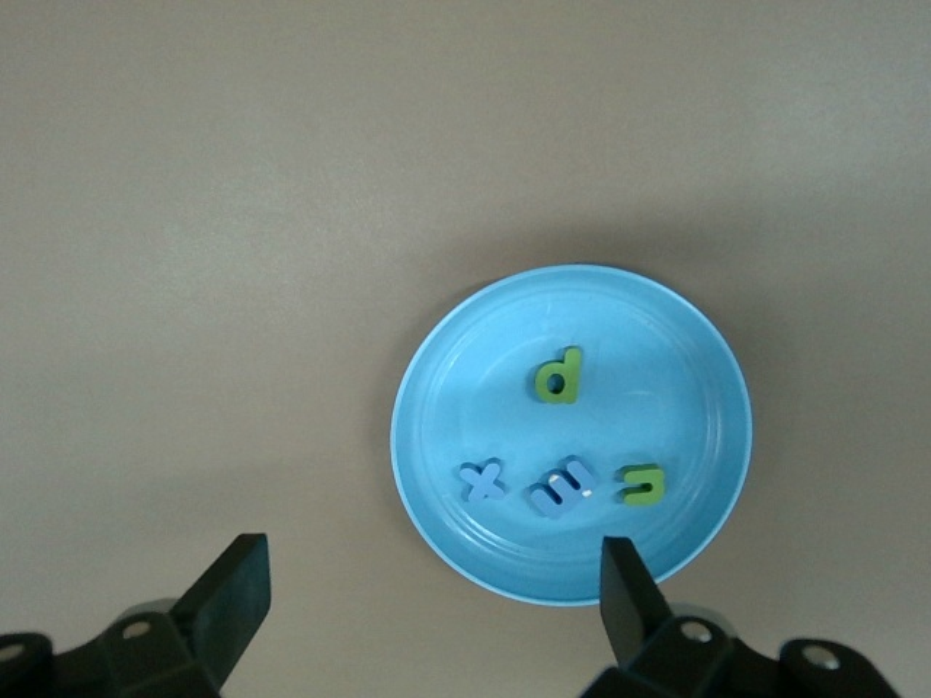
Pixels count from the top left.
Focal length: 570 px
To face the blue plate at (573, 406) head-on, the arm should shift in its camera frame up.
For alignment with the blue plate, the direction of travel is right.
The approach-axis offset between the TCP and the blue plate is 16.8cm.
